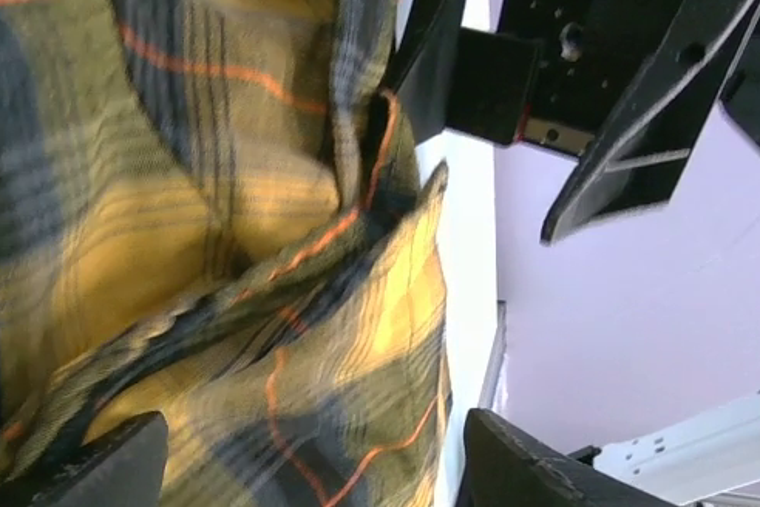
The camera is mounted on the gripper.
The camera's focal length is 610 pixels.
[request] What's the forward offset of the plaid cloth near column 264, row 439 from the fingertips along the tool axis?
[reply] 1.2 cm
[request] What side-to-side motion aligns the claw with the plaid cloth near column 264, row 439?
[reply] left 1.5 cm
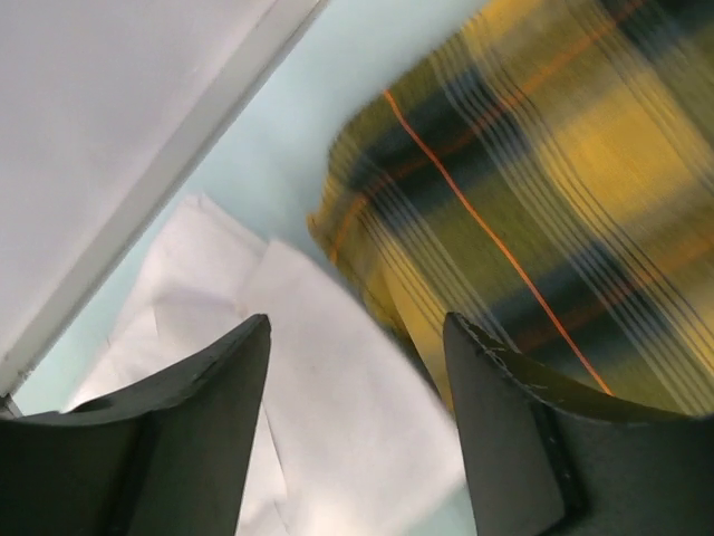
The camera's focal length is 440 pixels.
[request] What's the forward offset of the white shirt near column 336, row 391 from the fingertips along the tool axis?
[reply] 1.4 cm
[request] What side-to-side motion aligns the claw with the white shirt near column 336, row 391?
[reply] left 1.4 cm
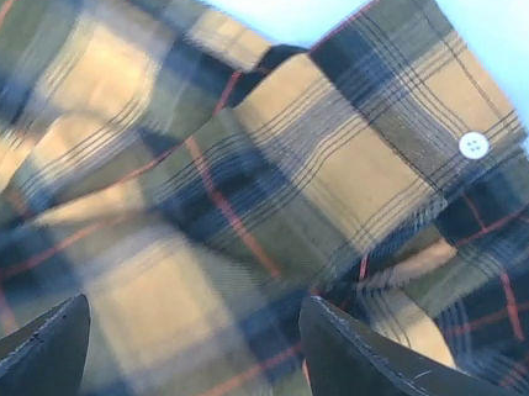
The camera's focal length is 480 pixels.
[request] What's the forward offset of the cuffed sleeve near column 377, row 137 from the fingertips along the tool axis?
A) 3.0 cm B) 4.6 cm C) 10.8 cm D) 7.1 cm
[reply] C
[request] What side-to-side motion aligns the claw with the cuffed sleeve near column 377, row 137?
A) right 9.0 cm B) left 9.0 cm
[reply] A
